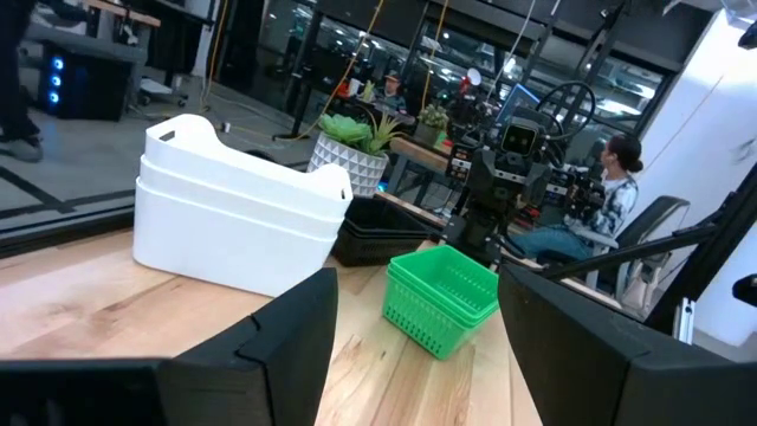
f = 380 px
[request] how far forward along the tool axis is the white basket at pixel 198,241 relative to the finger tips
Tell me briefly.
[reply] 23.5cm from the fingertips.
[request] How far should the hand move laterally to line up with the black basket at pixel 382,234? Tell me briefly.
[reply] Maybe 1.1cm left.
[request] If the hand keeps moving straight where it points, how far until the fingertips are level with the black basket at pixel 382,234? Tell me briefly.
[reply] Roughly 39.1cm.
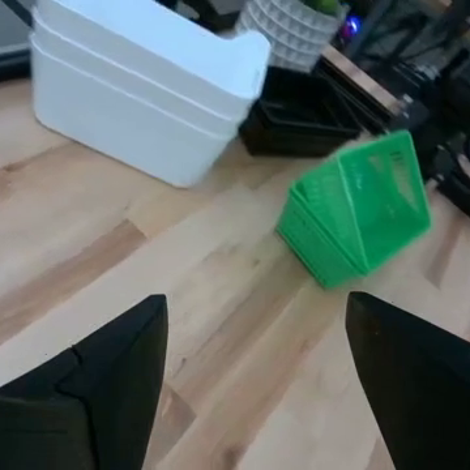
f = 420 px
[request] how far forward along the tool axis is the white basket at pixel 88,110 relative to the finger tips
Tell me briefly.
[reply] 30.3cm from the fingertips.
[request] How far should the hand move laterally to line up with the black basket at pixel 316,129? Tell me briefly.
[reply] Maybe 10.6cm right.
[request] If the hand keeps moving straight where it points, how far until the fingertips are level with the black basket at pixel 316,129? Tell me briefly.
[reply] Roughly 42.7cm.
